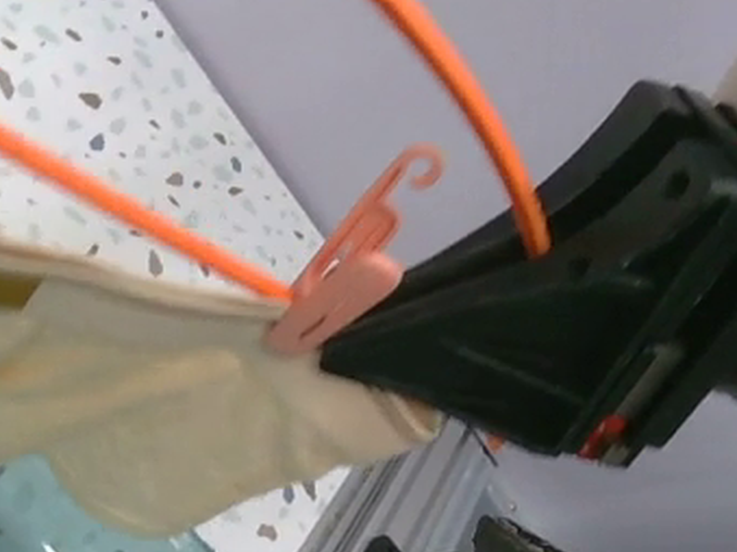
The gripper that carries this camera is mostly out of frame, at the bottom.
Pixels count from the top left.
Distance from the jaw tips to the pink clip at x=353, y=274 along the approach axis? Roughly 4.2 inches.
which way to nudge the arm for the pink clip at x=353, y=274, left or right Right, judging by the image.
